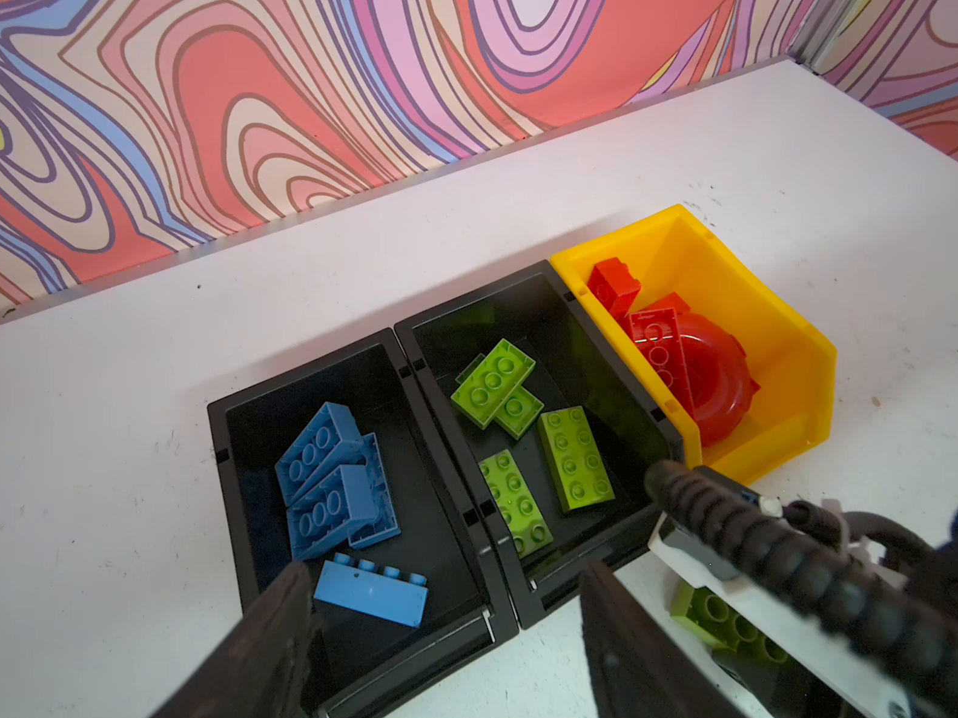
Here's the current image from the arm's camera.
gripper too close to the black container at (524, 309). which way should it move sideways, left or right?
left
Is the yellow container at (677, 258) situated farther than 70 cm from the tips of the gripper's fingers, straight-line? Write 1 for yes and 0 for no.
0
To reach the on-edge blue brick at (354, 588), which way would the yellow container at (677, 258) need to slide across the image, right or left?
left
